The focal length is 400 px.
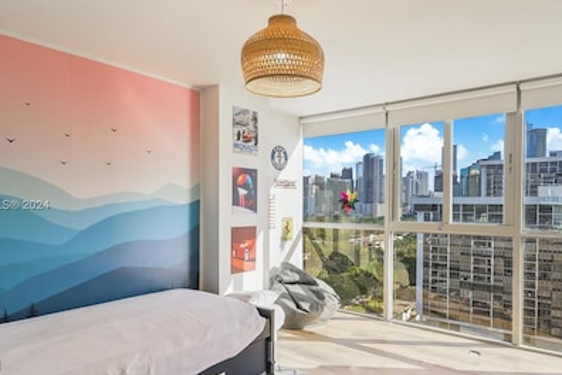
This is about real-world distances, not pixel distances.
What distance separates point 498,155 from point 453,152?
44cm

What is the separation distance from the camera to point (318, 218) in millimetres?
5122

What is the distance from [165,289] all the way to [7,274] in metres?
1.21

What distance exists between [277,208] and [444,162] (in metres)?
1.99

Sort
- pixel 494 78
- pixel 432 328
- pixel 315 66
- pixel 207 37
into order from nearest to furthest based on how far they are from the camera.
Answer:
pixel 315 66 → pixel 207 37 → pixel 494 78 → pixel 432 328

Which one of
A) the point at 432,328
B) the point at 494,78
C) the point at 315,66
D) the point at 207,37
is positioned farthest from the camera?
the point at 432,328

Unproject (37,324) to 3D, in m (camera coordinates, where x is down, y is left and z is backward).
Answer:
(0.88, 1.53, -2.69)

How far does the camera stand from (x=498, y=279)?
3.67 m

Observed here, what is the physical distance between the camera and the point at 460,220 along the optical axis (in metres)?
3.91

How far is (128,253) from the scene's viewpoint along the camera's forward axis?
3.51 meters

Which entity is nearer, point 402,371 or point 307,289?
point 402,371

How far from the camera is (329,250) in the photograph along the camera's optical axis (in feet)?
16.5

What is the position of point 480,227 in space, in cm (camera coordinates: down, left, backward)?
(40, -198, -374)

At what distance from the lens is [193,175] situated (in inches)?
158

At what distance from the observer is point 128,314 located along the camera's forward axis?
286 cm

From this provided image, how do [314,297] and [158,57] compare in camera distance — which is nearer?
[158,57]

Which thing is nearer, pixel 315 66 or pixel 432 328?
pixel 315 66

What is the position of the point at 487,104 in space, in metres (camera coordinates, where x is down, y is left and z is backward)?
(-0.79, -1.99, -3.66)

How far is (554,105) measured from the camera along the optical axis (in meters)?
3.32

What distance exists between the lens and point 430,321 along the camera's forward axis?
416 cm

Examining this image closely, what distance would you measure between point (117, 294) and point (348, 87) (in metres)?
2.77

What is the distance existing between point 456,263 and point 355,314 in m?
1.42

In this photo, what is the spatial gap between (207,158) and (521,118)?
299cm
